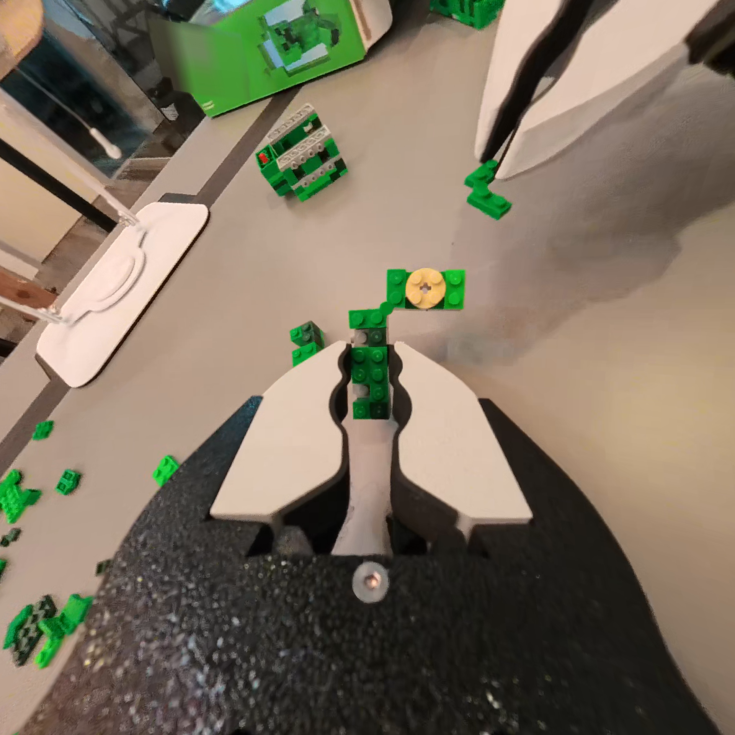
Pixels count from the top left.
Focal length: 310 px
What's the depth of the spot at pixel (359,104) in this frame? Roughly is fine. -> Around 301 mm
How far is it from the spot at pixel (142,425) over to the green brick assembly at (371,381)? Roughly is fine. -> Around 205 mm
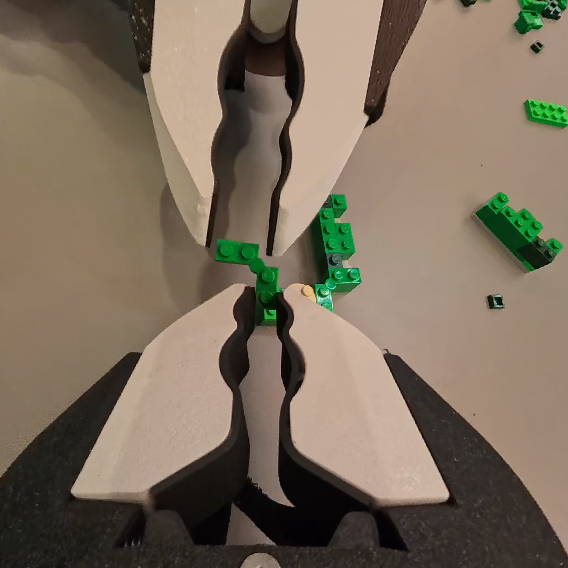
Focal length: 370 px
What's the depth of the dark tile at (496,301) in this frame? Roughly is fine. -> Around 220 mm
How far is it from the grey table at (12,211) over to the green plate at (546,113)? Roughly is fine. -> Around 341 mm
